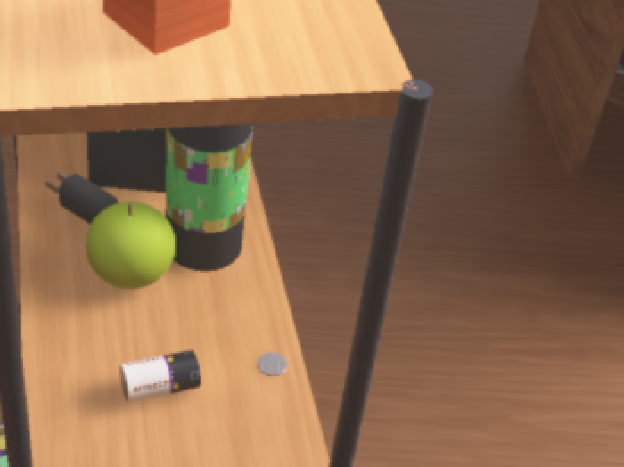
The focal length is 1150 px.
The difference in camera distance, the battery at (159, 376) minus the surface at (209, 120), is 0.24 m.
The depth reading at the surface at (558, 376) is 1.25 m.
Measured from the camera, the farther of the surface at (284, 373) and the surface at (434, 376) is the surface at (434, 376).
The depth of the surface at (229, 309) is 0.83 m.
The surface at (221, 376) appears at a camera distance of 0.79 m.
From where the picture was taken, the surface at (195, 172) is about 0.79 m away.
